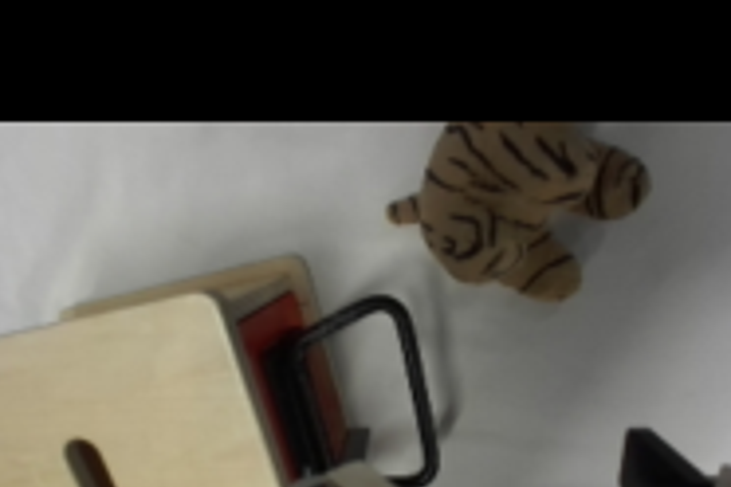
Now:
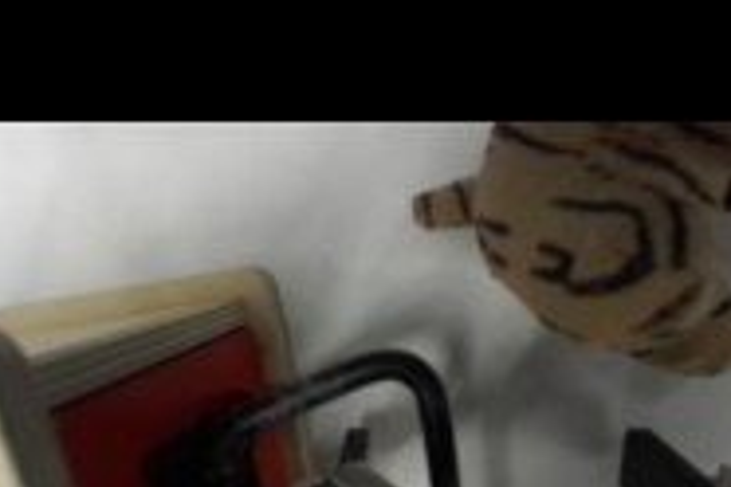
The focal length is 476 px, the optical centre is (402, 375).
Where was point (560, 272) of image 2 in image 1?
[451, 250]
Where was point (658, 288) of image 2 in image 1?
[486, 255]
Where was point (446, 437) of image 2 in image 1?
[413, 345]
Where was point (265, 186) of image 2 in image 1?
[295, 203]
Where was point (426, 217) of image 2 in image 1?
[394, 217]
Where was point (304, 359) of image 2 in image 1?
[326, 307]
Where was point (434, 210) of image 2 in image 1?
[399, 212]
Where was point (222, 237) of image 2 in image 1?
[270, 236]
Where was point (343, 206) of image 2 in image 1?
[344, 212]
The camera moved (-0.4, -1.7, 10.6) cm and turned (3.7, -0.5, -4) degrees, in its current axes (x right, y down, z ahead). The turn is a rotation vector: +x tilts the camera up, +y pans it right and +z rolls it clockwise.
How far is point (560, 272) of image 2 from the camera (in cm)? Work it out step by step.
In image 1: (451, 250)
Lens distortion: small
Without the rotation = (451, 250) rotated by (-3.7, 0.5, 4) degrees = (462, 286)
Disparity in x = 462 - 560 = -98 px
Pixels from centre = 462 - 402 = 60 px
Depth = (focal length · move right - pixels from centre · move ahead) / disparity = (476 · (-0.4) - 60 · 10.6) / (-98) = (-190.4 - 636) / (-98) = -826.4 / (-98) = 8.4 cm
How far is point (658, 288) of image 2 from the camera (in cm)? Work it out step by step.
In image 1: (486, 255)
Lens distortion: small
Without the rotation = (486, 255) rotated by (-3.7, 0.5, 4) degrees = (496, 293)
Disparity in x = 496 - 658 = -162 px
Pixels from centre = 496 - 402 = 94 px
Depth = (focal length · move right - pixels from centre · move ahead) / disparity = (476 · (-0.4) - 94 · 10.6) / (-162) = (-190.4 - 996.4) / (-162) = -1186.8 / (-162) = 7.3 cm
